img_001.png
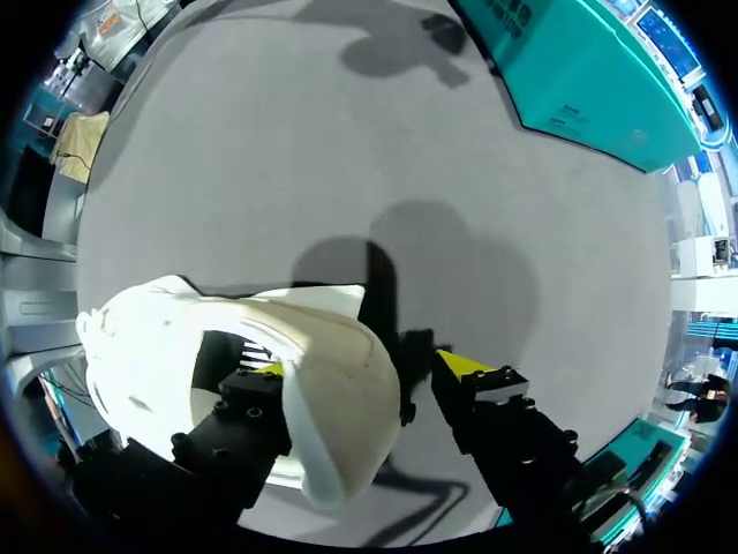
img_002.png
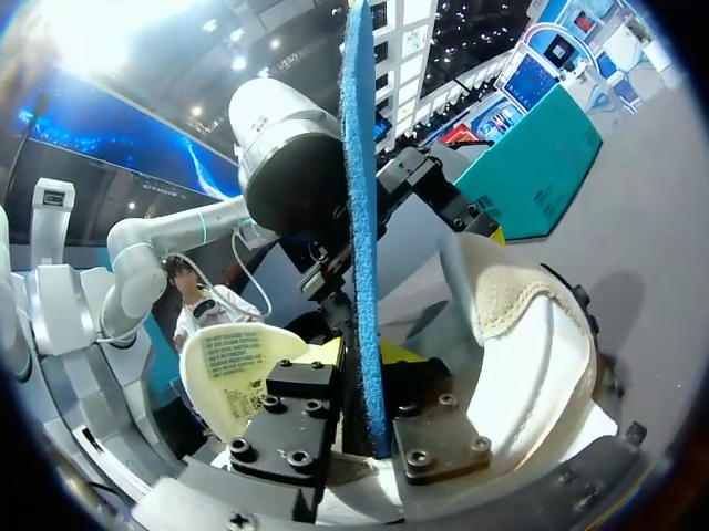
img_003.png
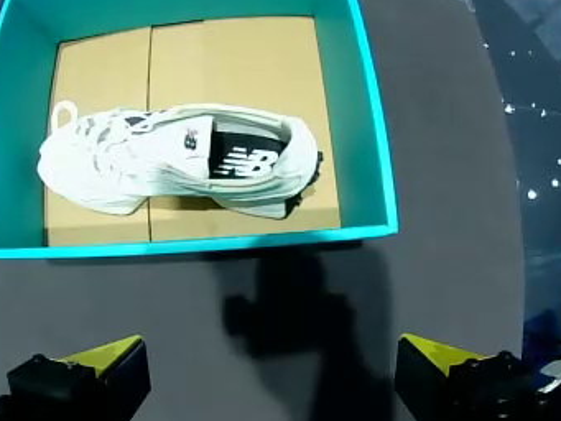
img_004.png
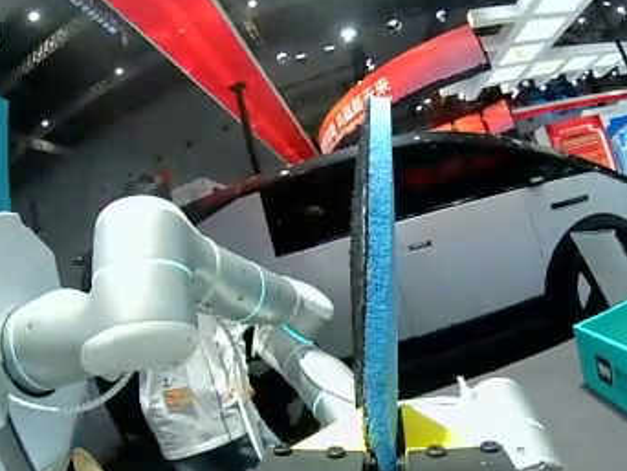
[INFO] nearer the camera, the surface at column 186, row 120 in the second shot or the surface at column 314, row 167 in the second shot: surface at column 314, row 167 in the second shot
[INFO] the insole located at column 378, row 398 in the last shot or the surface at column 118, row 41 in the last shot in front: insole located at column 378, row 398 in the last shot
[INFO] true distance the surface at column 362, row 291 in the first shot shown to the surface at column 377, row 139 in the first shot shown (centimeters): 11.2
